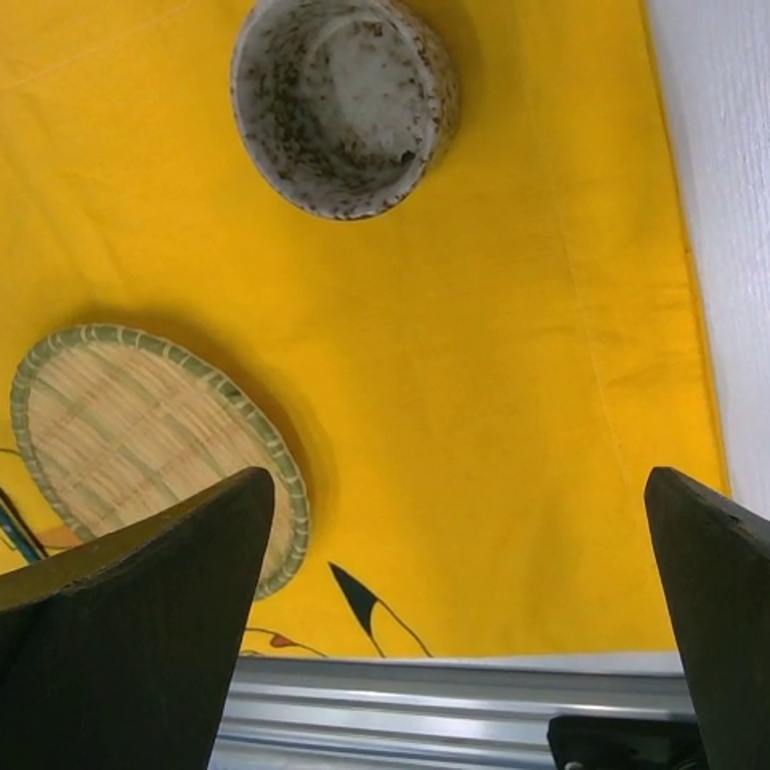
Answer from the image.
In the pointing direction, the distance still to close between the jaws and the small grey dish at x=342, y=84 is 15.2 cm.
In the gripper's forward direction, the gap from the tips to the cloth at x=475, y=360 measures 10.5 cm.
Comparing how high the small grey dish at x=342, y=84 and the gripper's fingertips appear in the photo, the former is higher.
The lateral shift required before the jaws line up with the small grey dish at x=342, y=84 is 4.3 cm to the left.
